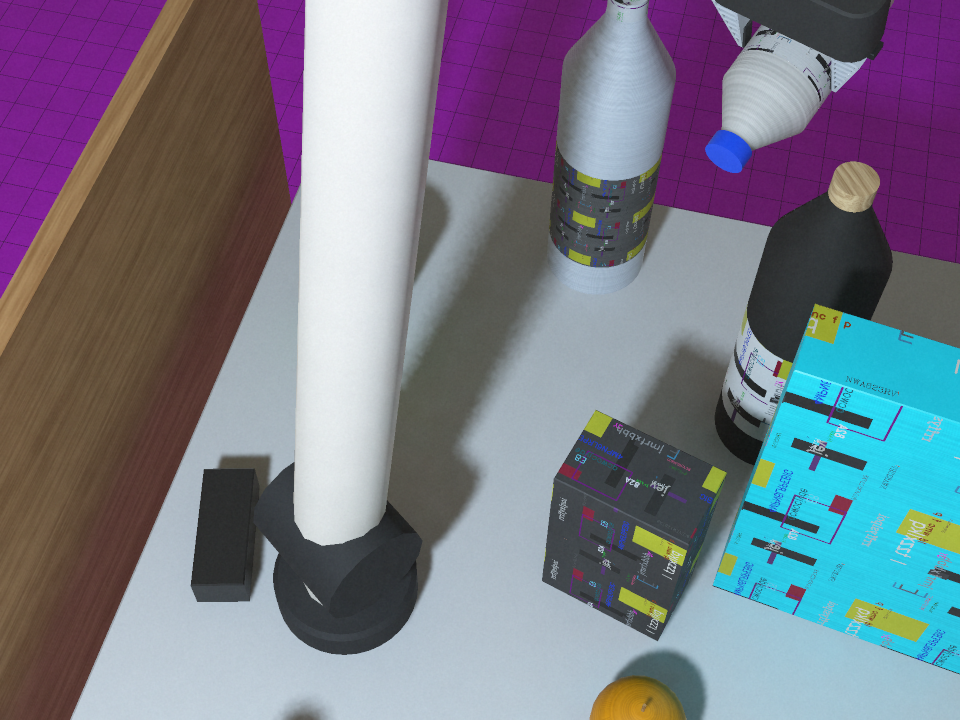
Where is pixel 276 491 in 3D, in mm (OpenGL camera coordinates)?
(-143, -92, -933)

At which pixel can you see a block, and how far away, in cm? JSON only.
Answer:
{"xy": [225, 536], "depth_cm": 102.9}

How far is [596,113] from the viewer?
1.01 metres

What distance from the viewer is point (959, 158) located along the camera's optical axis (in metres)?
2.35

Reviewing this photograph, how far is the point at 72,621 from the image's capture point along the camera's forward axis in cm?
107.2

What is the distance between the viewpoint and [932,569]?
0.90 meters

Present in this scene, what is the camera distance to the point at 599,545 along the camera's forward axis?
37.23 inches

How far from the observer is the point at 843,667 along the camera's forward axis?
1.01 metres

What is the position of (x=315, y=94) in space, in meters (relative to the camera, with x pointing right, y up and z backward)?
(-0.076, 0.123, -0.619)

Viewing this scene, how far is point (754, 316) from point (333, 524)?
1.126 feet

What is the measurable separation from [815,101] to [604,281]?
307 millimetres

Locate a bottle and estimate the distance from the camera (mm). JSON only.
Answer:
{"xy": [609, 149], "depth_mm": 1041}

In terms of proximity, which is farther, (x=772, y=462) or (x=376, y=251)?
(x=772, y=462)

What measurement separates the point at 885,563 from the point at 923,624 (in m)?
0.08

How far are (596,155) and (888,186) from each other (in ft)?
4.64

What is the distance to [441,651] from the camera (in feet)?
3.33

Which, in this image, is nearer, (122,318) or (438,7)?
(438,7)

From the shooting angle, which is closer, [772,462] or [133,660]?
[772,462]

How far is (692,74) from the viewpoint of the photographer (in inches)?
96.85
